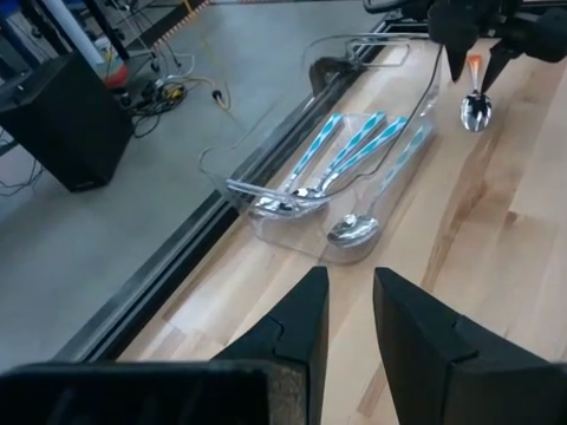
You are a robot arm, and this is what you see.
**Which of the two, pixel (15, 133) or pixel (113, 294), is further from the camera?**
pixel (15, 133)

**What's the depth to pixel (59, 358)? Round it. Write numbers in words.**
one hundred fifty-nine centimetres

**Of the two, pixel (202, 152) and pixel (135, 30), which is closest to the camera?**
pixel (202, 152)

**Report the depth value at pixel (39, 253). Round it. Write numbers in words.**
two hundred eleven centimetres

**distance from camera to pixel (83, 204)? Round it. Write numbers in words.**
two hundred thirty centimetres

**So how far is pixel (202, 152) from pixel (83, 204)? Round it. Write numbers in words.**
seventy-five centimetres

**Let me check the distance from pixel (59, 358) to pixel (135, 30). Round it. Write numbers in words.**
two hundred ninety-eight centimetres

